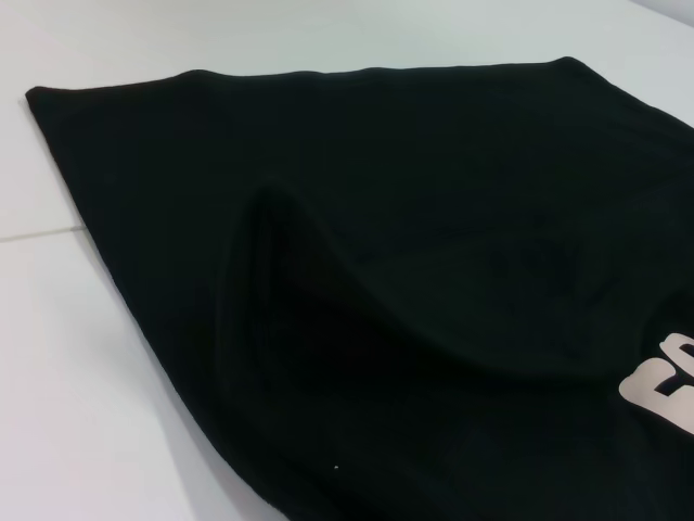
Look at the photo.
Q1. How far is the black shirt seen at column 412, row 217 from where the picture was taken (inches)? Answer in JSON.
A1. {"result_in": 16.1}

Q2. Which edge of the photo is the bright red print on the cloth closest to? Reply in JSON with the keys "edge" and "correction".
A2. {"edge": "right", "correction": "The print is not bright red; it is a pale, whitish pink."}

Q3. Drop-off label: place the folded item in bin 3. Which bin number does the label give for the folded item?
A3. The label says the folded item goes in bin 3.

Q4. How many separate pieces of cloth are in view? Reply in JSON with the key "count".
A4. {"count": 1}

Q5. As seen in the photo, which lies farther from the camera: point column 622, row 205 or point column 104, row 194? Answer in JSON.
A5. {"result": "point column 622, row 205"}

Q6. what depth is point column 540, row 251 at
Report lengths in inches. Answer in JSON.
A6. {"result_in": 15.6}

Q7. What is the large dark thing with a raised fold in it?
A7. It is a piece of black fabric, possibly a shirt.

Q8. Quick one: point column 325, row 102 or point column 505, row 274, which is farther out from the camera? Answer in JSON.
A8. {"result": "point column 325, row 102"}

